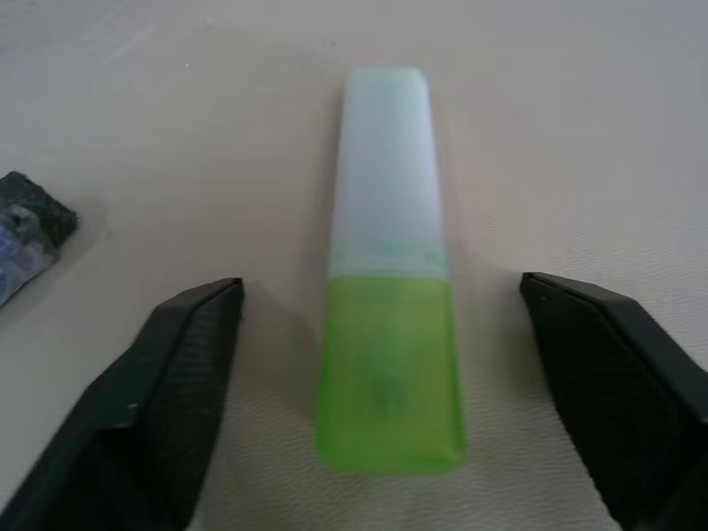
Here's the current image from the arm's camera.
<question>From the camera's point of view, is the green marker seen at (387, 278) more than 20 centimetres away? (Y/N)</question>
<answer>N</answer>
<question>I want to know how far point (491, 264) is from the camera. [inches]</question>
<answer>about 4 inches</answer>
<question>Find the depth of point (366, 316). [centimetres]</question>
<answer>about 8 centimetres</answer>
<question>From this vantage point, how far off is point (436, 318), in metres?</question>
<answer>about 0.08 metres</answer>
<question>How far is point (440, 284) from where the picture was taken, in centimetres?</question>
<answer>about 9 centimetres</answer>
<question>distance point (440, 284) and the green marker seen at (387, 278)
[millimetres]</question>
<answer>about 11 millimetres</answer>
